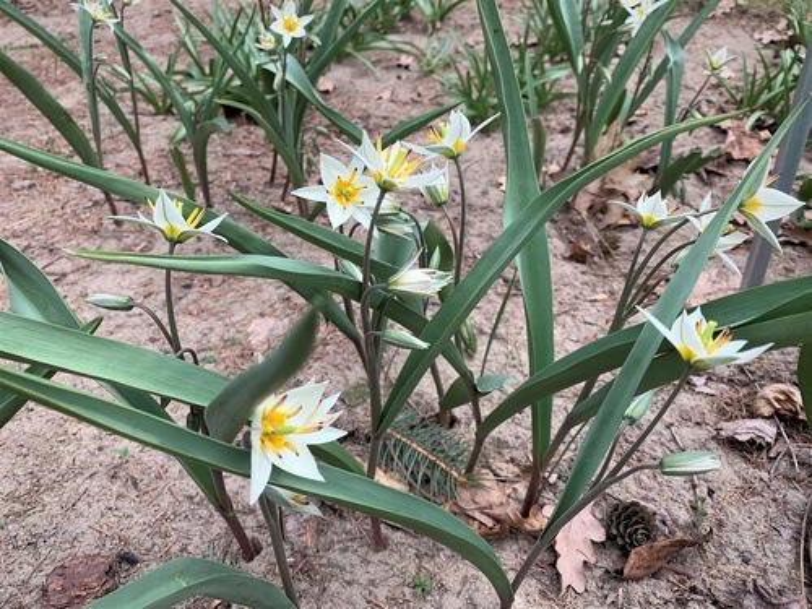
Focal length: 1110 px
> Would you say the green leaf at (650, 345) or pixel (7, 494) is farther from the camera?
Pixel (7, 494)
> i need the depth for the long strap-shaped leaf at (505, 255)
In cm, please.
Around 41.0 cm
> As seen in the photo, which lies farther from the camera: the flower stem at (372, 366) or pixel (746, 492)?
Pixel (746, 492)
> Which object, the flower with yellow stamen at (704, 341) or the pine cone at (630, 525), has more distance to the camera?
The pine cone
> how far is it the flower with yellow stamen at (704, 341) to the flower stem at (372, 366)
In cm, please.
Around 12.3 cm
> Pixel (218, 333) and the green stem at (462, 223): which of them is farther from the lens?
Pixel (218, 333)
